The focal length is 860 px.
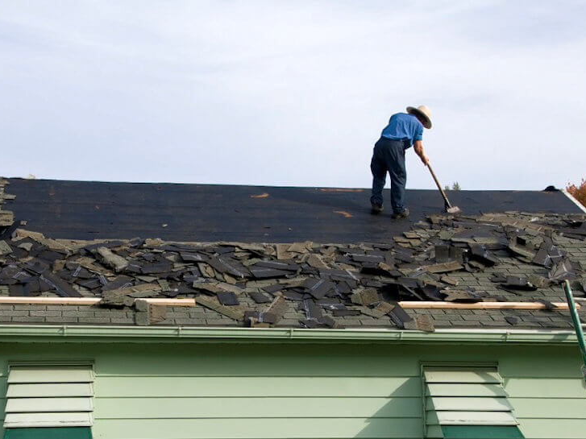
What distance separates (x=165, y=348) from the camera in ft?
28.0

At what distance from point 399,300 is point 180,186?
5057 millimetres

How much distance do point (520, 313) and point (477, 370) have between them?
0.85 metres

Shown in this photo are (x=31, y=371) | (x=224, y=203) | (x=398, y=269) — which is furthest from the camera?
(x=224, y=203)

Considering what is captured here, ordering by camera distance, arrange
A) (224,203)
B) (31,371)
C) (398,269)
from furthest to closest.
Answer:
(224,203) → (398,269) → (31,371)

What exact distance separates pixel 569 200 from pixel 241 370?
730cm

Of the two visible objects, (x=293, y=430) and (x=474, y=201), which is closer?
(x=293, y=430)

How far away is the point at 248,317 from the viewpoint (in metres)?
8.71

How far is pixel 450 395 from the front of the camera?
28.6 ft

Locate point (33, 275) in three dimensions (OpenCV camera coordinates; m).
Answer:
(-2.82, 0.61, 9.36)

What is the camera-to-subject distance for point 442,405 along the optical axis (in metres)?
8.67

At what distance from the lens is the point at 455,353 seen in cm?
905

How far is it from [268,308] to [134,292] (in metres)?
1.43

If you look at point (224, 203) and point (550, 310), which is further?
point (224, 203)

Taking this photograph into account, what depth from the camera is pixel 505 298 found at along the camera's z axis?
981 cm

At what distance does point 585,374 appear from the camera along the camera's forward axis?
322 inches

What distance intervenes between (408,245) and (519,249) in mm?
1432

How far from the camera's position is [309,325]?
8.72m

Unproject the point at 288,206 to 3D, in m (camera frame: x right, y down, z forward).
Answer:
(-0.07, -0.19, 12.91)

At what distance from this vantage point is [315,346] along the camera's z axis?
8.77 metres

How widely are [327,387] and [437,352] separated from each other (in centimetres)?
122

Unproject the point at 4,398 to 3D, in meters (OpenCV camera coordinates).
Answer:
(-2.73, 1.69, 8.16)

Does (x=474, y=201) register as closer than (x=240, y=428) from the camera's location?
No
